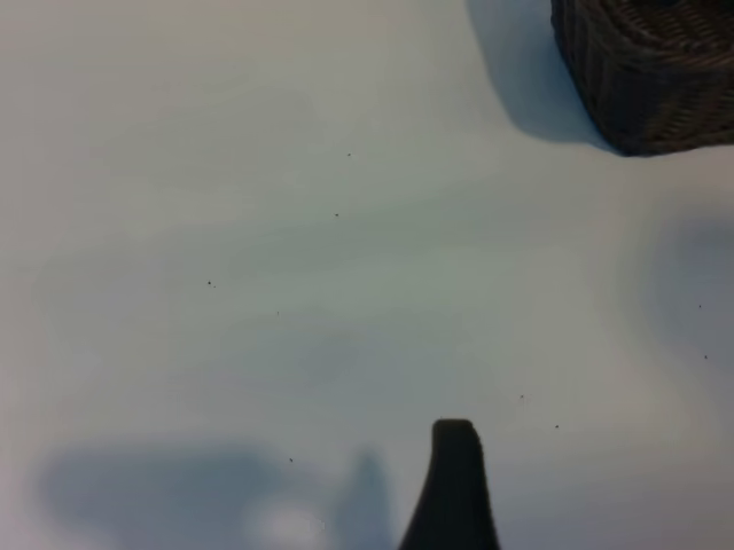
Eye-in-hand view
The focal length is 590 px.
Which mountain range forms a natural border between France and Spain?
The Pyrenees form a natural border between France and Spain.

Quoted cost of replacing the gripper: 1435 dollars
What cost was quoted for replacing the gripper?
1435 dollars

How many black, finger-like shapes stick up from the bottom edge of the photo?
Just one

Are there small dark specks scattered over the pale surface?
Yes, there are.

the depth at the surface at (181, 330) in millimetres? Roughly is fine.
about 254 mm

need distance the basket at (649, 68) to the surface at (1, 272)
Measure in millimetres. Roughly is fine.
about 294 mm

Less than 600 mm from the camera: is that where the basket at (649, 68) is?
yes

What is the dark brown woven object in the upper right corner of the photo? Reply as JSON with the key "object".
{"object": "basket"}

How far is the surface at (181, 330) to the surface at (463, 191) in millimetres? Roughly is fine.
about 145 mm

